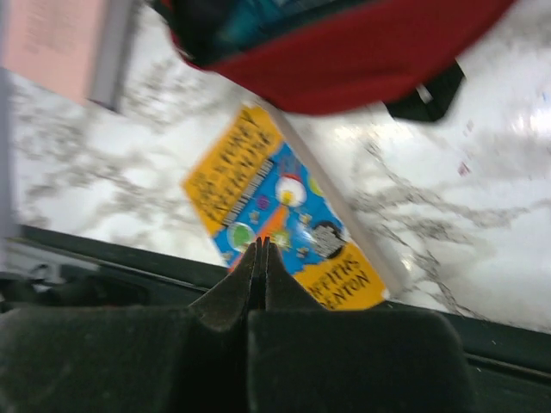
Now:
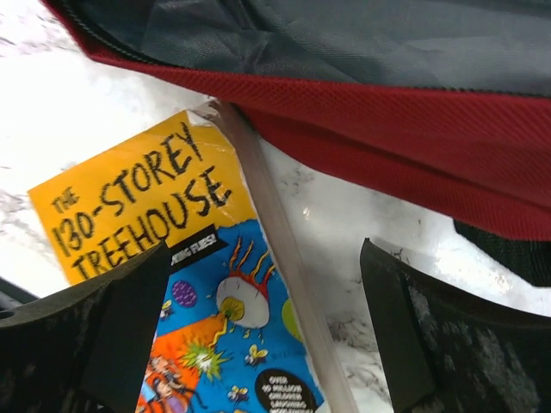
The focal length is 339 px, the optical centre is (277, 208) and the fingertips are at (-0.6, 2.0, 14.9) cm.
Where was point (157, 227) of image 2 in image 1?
[244, 171]
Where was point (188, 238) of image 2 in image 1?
[259, 170]
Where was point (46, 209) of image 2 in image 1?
[191, 189]
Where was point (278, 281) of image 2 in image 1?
[303, 168]
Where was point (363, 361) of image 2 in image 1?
[375, 219]
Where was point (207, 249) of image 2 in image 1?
[269, 170]
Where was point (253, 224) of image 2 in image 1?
[285, 145]
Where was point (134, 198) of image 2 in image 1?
[230, 161]
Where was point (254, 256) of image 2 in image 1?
[290, 162]
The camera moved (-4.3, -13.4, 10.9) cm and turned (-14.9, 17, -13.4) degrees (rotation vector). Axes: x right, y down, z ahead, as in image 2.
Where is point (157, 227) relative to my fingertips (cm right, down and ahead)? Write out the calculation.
Match in image 1: (244, 171)
Lens distortion: small
Without the rotation = (244, 171) rotated by (14.9, -17, 13.4) degrees = (153, 50)
Parallax in y = 50 - 227 = -177 px
Pixels from centre = 50 - 208 = -158 px
Depth = (focal length * move down - pixels from centre * move ahead) / parallax = (339 * (-13.4) - (-158) * 10.9) / (-177) = (-4542.6 - (-1722.2)) / (-177) = -2820.4 / (-177) = 15.9 cm
Right of the camera = (x - centre x) * depth / focal length = (157 - 277) * 15.9 / 339 = -5.6 cm
Down from the camera = (y - centre y) * depth / focal length = (227 - 208) * 15.9 / 339 = 0.9 cm
Offset = (right, down, depth) - fingertips = (-5.6, 0.9, 15.9) - (-0.6, 2.0, 14.9) = (-5.0, -1.1, 1.0) cm
Is that point where the fingertips would close? no
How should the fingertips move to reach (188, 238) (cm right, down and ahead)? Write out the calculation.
Match in image 1: (259, 170)
Lens distortion: small
Without the rotation = (259, 170) rotated by (14.9, -17, 13.4) degrees = (171, 54)
Parallax in y = 54 - 238 = -184 px
Pixels from centre = 54 - 208 = -154 px
Depth = (focal length * move down - pixels from centre * move ahead) / parallax = (339 * (-13.4) - (-154) * 10.9) / (-184) = (-4542.6 - (-1678.6)) / (-184) = -2864 / (-184) = 15.6 cm
Right of the camera = (x - centre x) * depth / focal length = (188 - 277) * 15.6 / 339 = -4.1 cm
Down from the camera = (y - centre y) * depth / focal length = (238 - 208) * 15.6 / 339 = 1.4 cm
Offset = (right, down, depth) - fingertips = (-4.1, 1.4, 15.6) - (-0.6, 2.0, 14.9) = (-3.5, -0.6, 0.7) cm
Is that point where the fingertips would close? maybe
